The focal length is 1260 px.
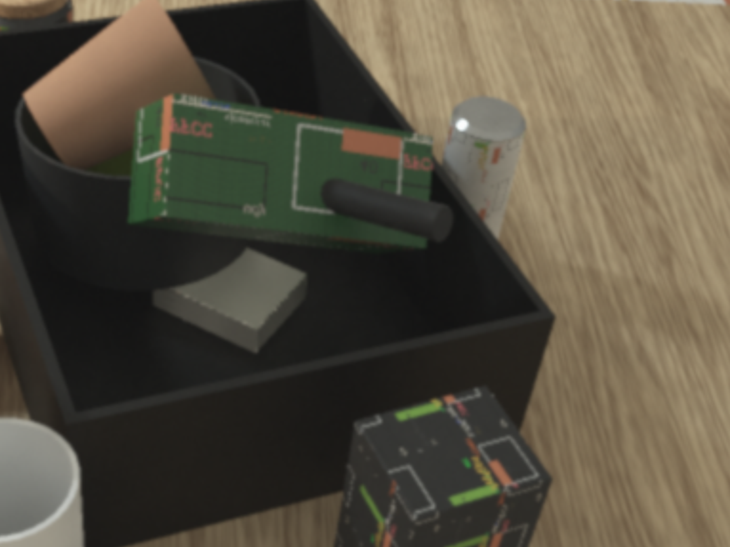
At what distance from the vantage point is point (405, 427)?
668 mm

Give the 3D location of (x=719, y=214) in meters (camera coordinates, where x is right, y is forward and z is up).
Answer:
(0.294, 1.072, 0.048)

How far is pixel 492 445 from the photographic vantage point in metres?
0.667

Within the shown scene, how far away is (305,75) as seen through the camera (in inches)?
41.43

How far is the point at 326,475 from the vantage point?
777 mm

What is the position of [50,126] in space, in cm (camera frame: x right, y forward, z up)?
(-20.9, 83.2, 9.8)

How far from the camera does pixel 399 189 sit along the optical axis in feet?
2.698

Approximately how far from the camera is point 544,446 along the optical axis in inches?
33.33

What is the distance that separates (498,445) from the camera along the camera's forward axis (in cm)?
66.7

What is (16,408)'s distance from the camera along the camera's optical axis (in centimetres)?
81.3

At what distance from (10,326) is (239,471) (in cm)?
19.1

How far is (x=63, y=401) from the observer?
0.664m

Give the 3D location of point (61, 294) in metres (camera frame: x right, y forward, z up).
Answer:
(-0.219, 0.897, -0.015)

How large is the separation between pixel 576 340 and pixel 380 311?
0.477 feet
